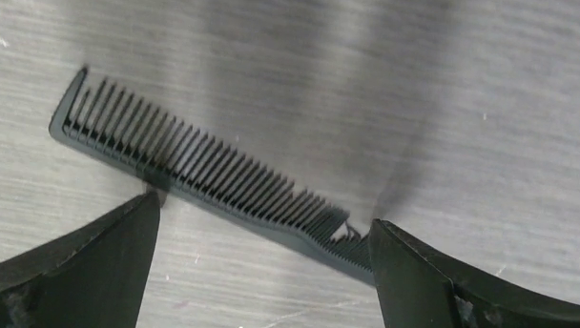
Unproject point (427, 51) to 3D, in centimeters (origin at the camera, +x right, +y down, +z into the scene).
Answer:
(3.7, -3.0, 11.4)

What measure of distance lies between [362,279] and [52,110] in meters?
0.137

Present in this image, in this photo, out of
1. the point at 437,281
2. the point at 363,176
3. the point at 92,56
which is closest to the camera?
the point at 437,281

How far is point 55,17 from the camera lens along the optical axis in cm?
10.6

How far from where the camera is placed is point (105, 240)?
0.352ft

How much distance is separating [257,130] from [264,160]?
0.013m

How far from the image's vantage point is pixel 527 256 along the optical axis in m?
0.170

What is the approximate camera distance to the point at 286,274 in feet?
0.582

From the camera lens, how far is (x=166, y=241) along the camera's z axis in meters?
0.164

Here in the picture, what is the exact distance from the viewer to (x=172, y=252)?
0.168 meters

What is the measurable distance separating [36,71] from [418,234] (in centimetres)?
14.1

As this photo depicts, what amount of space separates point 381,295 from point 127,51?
0.356ft

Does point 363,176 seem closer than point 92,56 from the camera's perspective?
No

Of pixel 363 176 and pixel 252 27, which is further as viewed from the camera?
pixel 363 176

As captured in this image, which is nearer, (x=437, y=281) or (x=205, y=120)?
(x=437, y=281)

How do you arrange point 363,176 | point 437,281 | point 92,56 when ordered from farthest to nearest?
point 363,176, point 92,56, point 437,281

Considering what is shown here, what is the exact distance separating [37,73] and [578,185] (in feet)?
0.583

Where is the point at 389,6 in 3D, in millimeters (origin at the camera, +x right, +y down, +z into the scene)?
(25, -40, 106)

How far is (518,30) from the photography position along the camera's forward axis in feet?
0.362

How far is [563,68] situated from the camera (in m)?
0.117

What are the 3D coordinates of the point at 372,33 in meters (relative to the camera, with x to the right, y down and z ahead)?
(0.021, -0.034, 0.111)

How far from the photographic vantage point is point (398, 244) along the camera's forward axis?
11.9 centimetres

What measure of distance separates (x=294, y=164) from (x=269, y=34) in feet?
0.148
